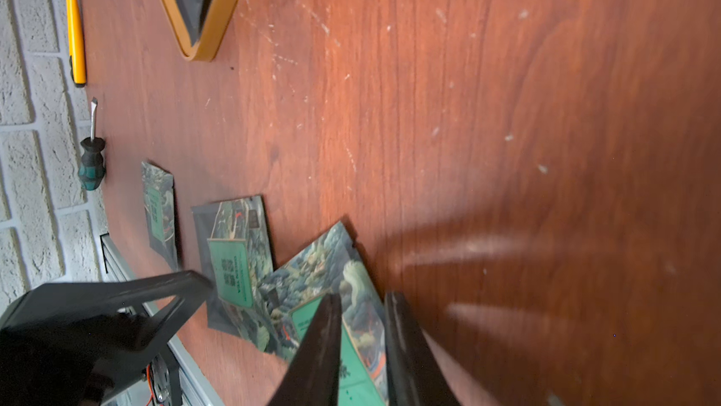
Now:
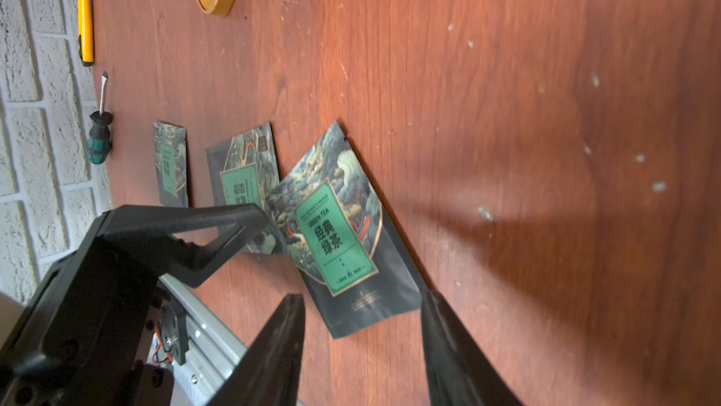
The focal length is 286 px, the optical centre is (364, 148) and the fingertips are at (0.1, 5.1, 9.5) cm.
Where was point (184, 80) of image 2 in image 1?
[169, 124]
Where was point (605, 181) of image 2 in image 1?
out of view
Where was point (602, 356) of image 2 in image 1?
out of view
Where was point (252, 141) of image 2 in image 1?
[241, 212]
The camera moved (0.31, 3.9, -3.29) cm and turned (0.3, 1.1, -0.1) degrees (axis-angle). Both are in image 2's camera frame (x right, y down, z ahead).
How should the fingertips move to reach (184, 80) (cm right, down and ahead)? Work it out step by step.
Match in image 1: (169, 124)
Lens distortion: small, but non-square pixels can throw off triangulation
Depth ≈ 25.0 cm
Right of the camera ≈ -15.7 cm
Down from the camera ≈ -5.5 cm
Offset = (right, down, depth) - fingertips = (-15.7, -5.5, 25.0) - (0.1, 5.1, 9.5) = (-15.8, -10.6, 15.5) cm
Between the fingers? no
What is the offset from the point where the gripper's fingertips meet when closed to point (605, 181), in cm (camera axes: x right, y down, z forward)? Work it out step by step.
Match in image 1: out of view, so can't triangulate
Depth ≈ 8.3 cm
Right of the camera = (x - centre x) × depth / focal length = (605 - 364) × 8.3 / 286 = 7.0 cm
Down from the camera = (y - centre y) × depth / focal length = (181 - 148) × 8.3 / 286 = 1.0 cm
Offset = (right, down, depth) - fingertips = (7.0, 1.0, 8.3) - (0.1, 5.1, 9.5) = (6.9, -4.1, -1.2) cm
Between the fingers? no
